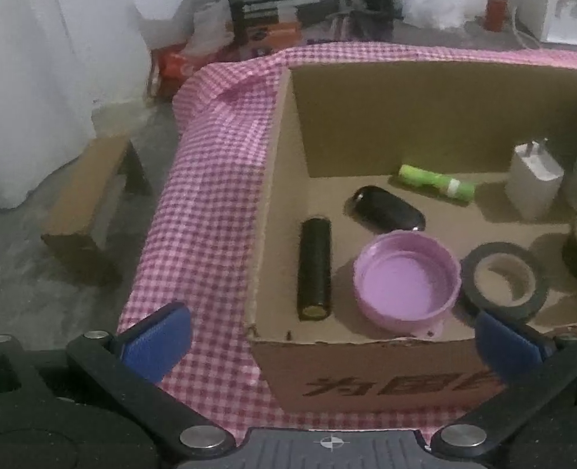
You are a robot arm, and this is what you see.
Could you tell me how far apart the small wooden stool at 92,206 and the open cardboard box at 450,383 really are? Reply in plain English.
It comes to 0.80 m.
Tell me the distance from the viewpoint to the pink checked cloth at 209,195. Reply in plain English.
0.38 m from the camera.
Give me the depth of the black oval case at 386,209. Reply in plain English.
0.33 m or so.
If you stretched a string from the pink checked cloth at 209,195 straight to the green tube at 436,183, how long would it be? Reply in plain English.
It's about 0.19 m.
